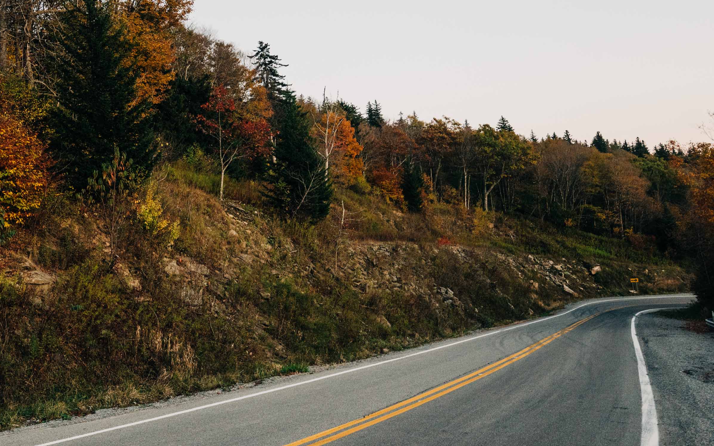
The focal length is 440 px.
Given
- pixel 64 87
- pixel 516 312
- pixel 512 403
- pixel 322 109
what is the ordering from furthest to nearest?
pixel 322 109 > pixel 516 312 > pixel 64 87 > pixel 512 403

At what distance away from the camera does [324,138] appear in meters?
35.7

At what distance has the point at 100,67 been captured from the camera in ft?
49.4

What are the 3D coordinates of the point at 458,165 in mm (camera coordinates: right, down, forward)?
(14491, -8067, 62230)

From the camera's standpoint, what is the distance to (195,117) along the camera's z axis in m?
28.2

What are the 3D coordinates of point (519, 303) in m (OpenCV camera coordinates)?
(12.36, 6.13, 33.09)

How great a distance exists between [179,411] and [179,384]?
83.0 inches

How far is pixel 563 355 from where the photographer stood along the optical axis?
1261 cm

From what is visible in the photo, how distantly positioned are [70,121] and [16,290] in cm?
653

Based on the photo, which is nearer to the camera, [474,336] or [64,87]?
[64,87]

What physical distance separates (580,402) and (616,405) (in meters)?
0.53

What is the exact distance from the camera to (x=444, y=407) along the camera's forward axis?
719 centimetres

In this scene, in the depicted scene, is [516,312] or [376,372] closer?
[376,372]

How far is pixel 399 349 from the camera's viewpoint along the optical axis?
15546 mm

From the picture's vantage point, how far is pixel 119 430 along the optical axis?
21.3 ft

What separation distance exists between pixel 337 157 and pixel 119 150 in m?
25.2

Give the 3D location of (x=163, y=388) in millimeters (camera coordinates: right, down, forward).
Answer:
(-3902, 3364, 9169)

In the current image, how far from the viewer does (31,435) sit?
6.46m

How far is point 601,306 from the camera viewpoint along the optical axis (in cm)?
3661

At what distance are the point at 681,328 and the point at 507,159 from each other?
4425cm

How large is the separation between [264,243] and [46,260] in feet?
30.1

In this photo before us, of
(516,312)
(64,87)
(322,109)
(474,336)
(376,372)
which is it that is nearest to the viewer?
(376,372)

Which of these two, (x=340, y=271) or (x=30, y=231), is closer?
(x=30, y=231)
